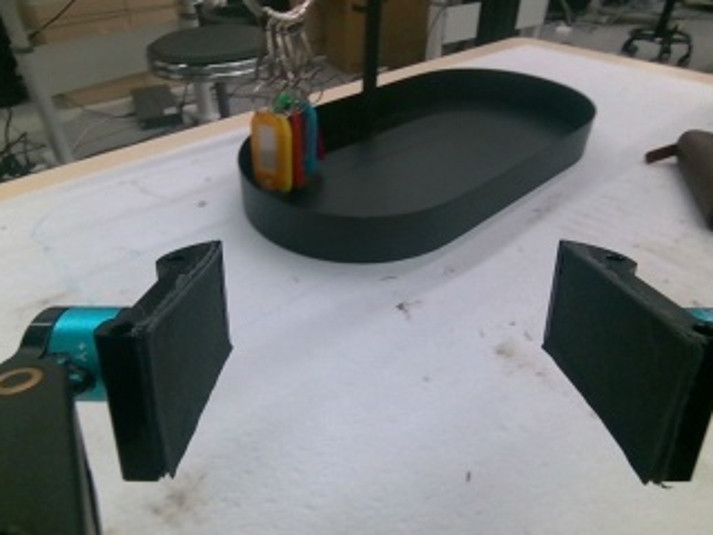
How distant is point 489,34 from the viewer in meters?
1.34

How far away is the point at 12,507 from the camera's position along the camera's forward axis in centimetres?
4.5

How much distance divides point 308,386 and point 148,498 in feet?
0.23

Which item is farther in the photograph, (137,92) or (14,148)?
(137,92)

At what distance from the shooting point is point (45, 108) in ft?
4.87

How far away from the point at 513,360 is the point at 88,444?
6.81 inches

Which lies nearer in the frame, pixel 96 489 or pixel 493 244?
pixel 96 489

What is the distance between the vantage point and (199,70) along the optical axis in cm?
102.3

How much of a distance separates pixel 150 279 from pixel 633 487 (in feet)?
0.76

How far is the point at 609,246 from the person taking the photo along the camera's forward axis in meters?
0.28

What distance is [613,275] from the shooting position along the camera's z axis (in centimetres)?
8.7

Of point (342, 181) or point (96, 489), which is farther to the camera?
point (342, 181)

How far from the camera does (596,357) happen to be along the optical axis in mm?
90

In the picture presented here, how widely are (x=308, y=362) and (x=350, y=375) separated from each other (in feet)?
0.07

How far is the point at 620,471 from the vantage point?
0.561 ft

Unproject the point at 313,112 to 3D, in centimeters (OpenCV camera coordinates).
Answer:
(-2.7, -9.5, 29.7)

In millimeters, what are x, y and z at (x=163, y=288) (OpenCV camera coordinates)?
(-34, 4, 83)
